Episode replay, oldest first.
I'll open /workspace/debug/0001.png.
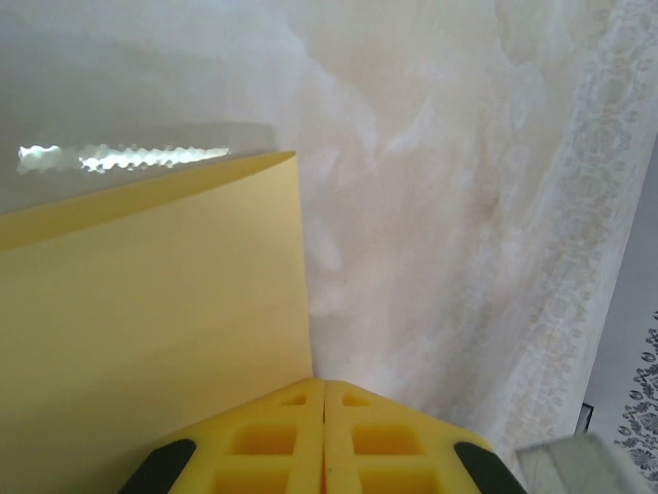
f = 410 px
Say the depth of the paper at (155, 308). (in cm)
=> Close to 5.8 centimeters.
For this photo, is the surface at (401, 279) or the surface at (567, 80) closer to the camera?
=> The surface at (401, 279), it seems.
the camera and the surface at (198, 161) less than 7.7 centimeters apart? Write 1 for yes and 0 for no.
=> 1
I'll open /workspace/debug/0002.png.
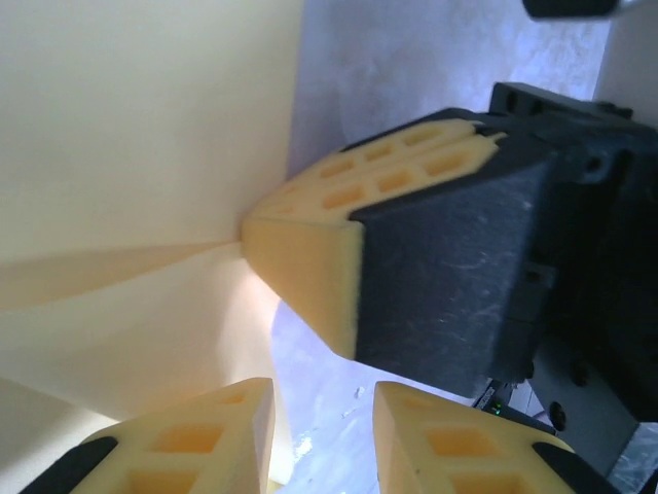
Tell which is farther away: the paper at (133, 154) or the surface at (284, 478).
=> The surface at (284, 478), by depth.
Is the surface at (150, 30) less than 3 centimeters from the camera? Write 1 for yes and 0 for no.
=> 0
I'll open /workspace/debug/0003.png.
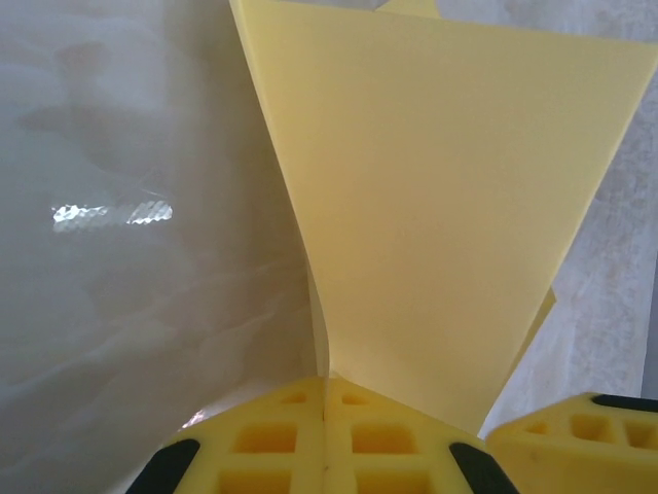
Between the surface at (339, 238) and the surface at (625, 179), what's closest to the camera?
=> That would be the surface at (339, 238).
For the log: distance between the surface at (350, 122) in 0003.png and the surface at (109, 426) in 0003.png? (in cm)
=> Best guess: 8.3 centimeters.
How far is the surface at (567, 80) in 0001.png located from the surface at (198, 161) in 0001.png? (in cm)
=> ~17.3 centimeters
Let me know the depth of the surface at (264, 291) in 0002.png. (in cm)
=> The camera is 12.5 centimeters from the surface at (264, 291) in 0002.png.
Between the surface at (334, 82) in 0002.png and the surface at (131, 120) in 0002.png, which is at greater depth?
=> The surface at (334, 82) in 0002.png.
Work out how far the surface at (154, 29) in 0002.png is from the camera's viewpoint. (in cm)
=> It's about 8.0 centimeters away.
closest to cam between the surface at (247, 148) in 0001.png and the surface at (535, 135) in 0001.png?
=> The surface at (247, 148) in 0001.png is closest.
